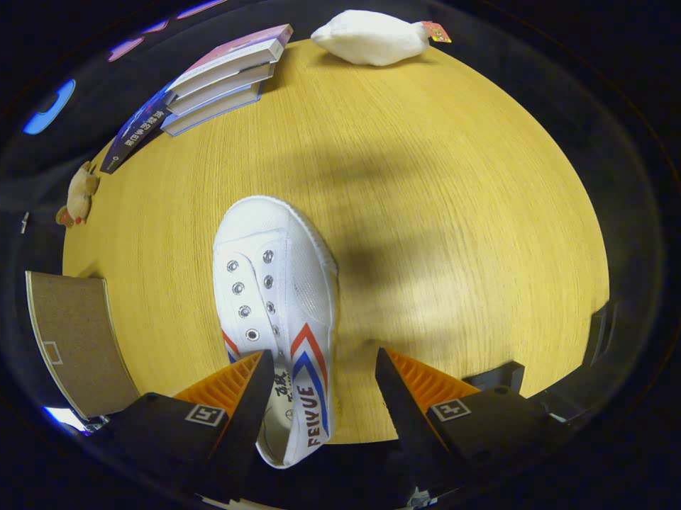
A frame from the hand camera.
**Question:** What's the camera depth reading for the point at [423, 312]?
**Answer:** roughly 16.4 cm

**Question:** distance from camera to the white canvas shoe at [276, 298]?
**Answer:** roughly 13.7 cm

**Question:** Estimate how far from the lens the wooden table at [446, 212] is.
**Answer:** roughly 17.2 cm

